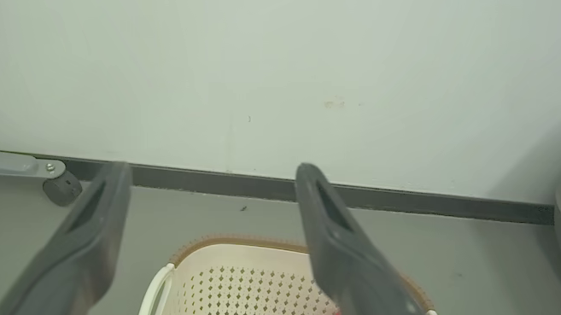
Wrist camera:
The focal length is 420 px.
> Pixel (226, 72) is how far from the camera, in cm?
About 64.3 cm
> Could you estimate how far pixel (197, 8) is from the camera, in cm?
About 58.2 cm
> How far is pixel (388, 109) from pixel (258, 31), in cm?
About 24.1 cm
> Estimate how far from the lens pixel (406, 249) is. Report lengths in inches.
About 29.7 in
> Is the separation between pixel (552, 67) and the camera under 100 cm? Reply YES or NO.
YES
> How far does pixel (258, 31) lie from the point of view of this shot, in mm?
About 605 mm
